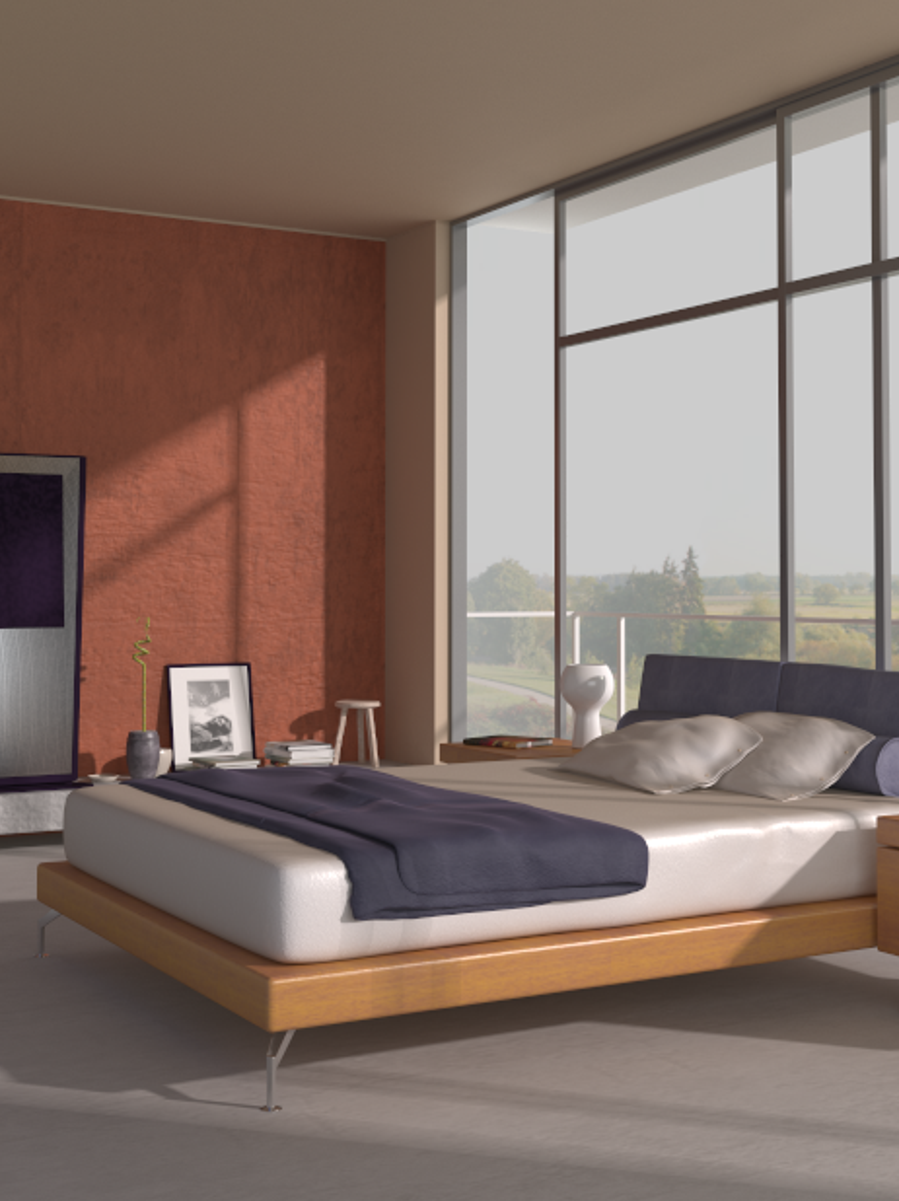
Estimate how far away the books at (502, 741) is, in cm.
721.1
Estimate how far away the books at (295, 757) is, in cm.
884.0
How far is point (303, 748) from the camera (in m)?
8.84
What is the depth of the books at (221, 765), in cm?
865.8
